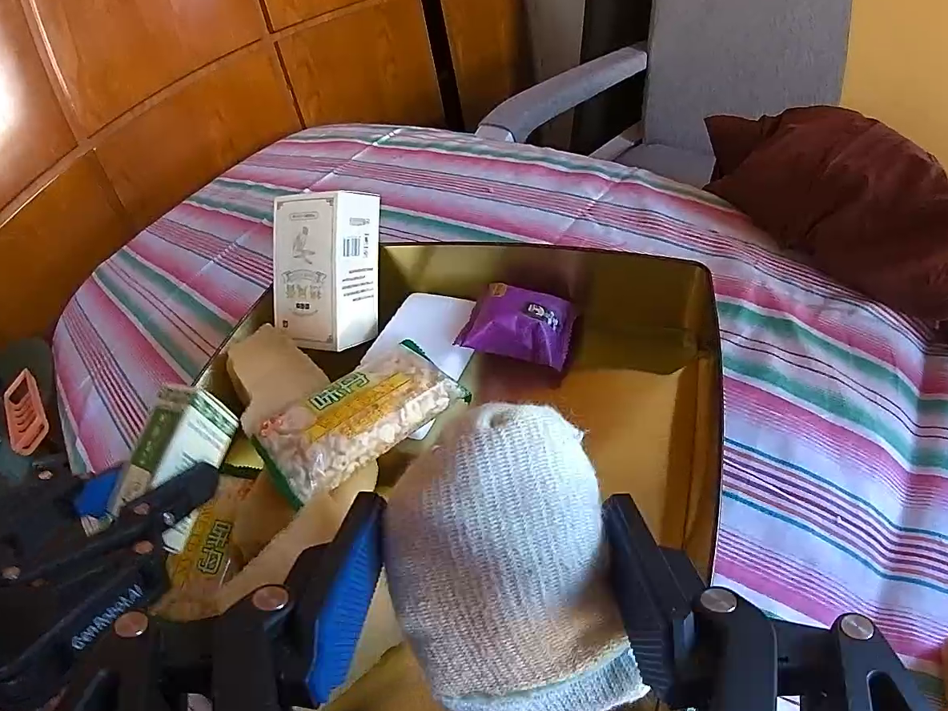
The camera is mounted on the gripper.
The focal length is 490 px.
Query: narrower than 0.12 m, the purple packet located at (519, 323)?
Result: yes
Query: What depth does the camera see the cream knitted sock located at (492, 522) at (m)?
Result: Somewhere near 0.099 m.
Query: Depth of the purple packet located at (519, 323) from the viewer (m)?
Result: 0.280 m or so.
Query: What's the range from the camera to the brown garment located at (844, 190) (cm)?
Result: Roughly 26.8 cm from the viewpoint.
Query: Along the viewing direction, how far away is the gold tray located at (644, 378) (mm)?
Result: Roughly 276 mm.
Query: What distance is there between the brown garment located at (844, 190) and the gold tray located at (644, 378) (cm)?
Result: Just about 21.3 cm.
